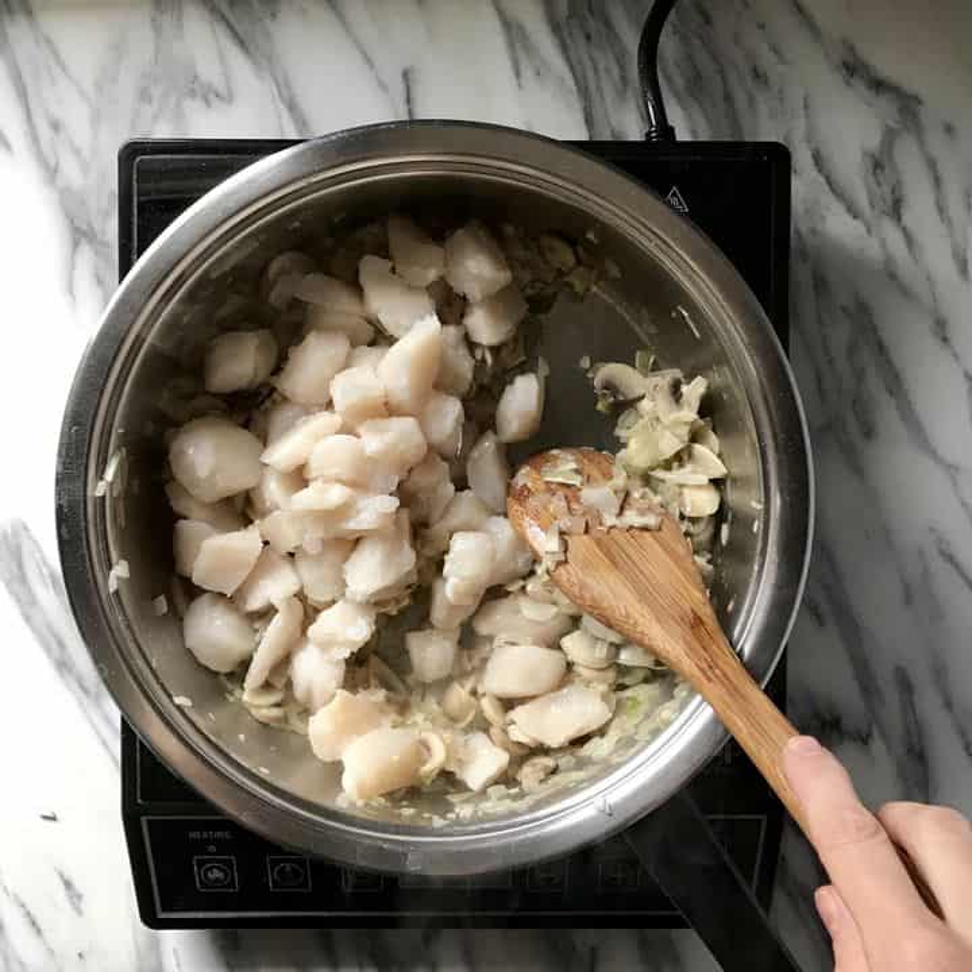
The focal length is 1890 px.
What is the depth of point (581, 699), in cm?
73.2
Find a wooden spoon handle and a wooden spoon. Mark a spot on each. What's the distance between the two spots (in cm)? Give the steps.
Wooden spoon handle: at (766, 733), depth ≈ 65.5 cm
Wooden spoon: at (656, 608), depth ≈ 69.8 cm
Offset across the image ≈ 5.3 cm
Depth offset = 69.8 - 65.5 = 4.3 cm
Distance = √(offset across the image² + depth offset²) = √(5.3² + 4.3²) = 6.8 cm
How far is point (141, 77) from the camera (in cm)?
77.6
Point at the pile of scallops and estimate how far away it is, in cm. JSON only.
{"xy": [385, 528], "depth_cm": 72.2}
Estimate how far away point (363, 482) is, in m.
0.719
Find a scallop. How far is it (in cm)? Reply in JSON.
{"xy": [562, 716], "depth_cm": 72.9}
